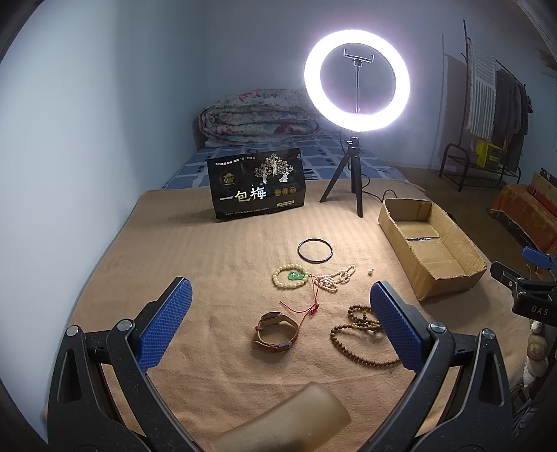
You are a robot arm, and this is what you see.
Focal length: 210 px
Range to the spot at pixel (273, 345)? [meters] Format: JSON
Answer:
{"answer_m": 0.248}
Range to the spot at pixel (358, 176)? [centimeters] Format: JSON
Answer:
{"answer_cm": 52.5}
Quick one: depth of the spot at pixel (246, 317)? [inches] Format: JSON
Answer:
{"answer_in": 11.9}
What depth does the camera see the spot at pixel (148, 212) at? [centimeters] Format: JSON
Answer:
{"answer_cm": 55.9}
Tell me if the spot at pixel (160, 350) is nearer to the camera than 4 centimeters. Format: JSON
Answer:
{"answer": false}
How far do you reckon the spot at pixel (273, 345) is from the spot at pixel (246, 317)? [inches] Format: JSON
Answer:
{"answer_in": 2.8}
